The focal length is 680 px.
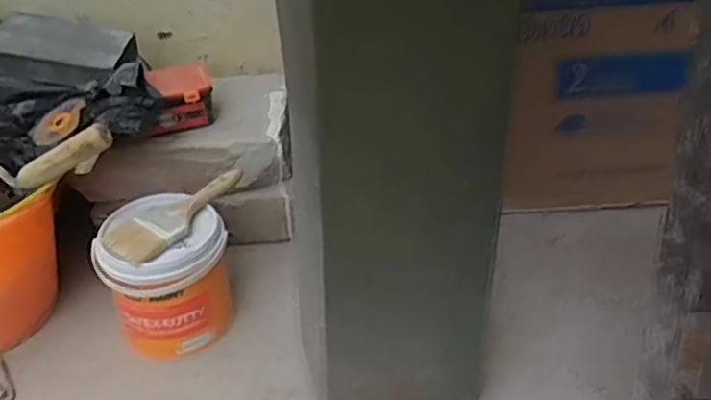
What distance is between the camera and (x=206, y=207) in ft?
2.967

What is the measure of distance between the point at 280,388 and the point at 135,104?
409 millimetres

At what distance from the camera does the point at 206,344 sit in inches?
36.18

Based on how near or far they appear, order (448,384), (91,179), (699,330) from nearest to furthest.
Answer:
(699,330) < (448,384) < (91,179)

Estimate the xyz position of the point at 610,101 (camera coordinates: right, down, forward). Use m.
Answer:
(0.410, -0.158, 1.085)

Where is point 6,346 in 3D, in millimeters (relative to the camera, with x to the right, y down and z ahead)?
(-475, 199, 919)

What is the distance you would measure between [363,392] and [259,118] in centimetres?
45.9

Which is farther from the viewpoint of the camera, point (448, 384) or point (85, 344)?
point (85, 344)

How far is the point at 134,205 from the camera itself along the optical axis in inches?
35.80

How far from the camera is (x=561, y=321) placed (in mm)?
948

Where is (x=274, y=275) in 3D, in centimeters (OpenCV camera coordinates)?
(-12.4, 11.5, 103.3)

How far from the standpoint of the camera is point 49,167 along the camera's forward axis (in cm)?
84.0

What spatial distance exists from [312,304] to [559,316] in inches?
14.15

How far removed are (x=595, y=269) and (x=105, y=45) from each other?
797mm

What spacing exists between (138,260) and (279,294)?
0.793ft

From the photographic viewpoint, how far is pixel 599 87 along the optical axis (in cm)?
107.9

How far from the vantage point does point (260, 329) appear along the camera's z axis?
3.115 ft

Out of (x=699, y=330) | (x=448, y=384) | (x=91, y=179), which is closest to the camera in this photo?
(x=699, y=330)

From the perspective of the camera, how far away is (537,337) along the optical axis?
36.64 inches

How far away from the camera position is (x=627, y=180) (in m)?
1.118

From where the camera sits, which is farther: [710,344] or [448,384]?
[448,384]

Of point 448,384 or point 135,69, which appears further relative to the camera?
point 135,69

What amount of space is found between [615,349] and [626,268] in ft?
0.572
